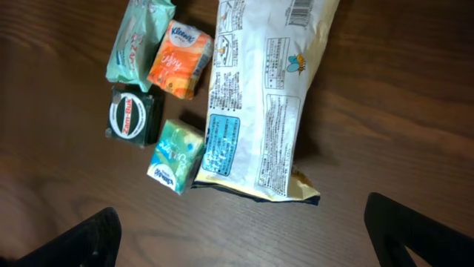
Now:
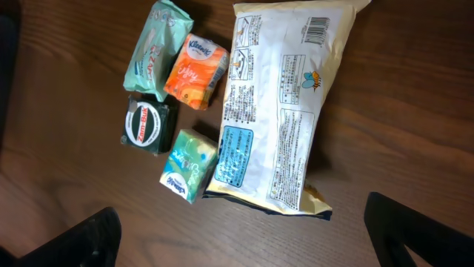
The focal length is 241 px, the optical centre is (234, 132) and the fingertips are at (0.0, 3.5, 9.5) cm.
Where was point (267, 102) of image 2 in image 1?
[253, 88]
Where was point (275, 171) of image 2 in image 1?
[263, 158]
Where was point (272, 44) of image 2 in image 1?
[256, 27]
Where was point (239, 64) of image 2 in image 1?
[223, 51]
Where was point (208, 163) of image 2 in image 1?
[195, 153]
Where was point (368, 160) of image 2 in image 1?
[355, 144]
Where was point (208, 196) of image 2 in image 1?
[196, 186]
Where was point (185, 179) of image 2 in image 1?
[173, 170]
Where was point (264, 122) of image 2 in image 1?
[250, 109]
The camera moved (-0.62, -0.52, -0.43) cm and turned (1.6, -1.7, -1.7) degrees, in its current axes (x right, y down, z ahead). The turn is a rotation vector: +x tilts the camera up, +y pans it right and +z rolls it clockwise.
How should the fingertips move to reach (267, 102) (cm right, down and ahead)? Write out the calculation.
In image 1: (253, 88)
Lens distortion: small
With the camera's turn undone = (253, 88) rotated by (-1.6, 1.7, 1.7) degrees = (261, 95)
Parallax in y = 95 − 102 = -7 px, too small to triangulate
Depth ≈ 22.5 cm
Right of the camera = (x − centre x) × depth / focal length = (267 − 234) × 22.5 / 241 = 3.1 cm
Down from the camera = (y − centre y) × depth / focal length = (102 − 132) × 22.5 / 241 = -2.8 cm
From the fingertips = (right, down, depth) − fingertips = (3.1, -2.8, 22.5) − (0.0, 3.5, 9.5) = (3.1, -6.3, 13.0) cm
Would closing now pinch that exact spot? no
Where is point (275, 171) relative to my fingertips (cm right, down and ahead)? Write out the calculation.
In image 1: (263, 158)
Lens distortion: small
With the camera's turn undone = (263, 158) rotated by (-1.6, 1.7, 1.7) degrees = (270, 166)
Parallax in x = 270 − 275 = -5 px, too small to triangulate
Depth ≈ 22.4 cm
Right of the camera = (x − centre x) × depth / focal length = (275 − 234) × 22.4 / 241 = 3.8 cm
Down from the camera = (y − centre y) × depth / focal length = (171 − 132) × 22.4 / 241 = 3.6 cm
From the fingertips = (right, down, depth) − fingertips = (3.8, 3.6, 22.4) − (0.0, 3.5, 9.5) = (3.8, 0.1, 12.9) cm
Would closing now pinch that exact spot? no
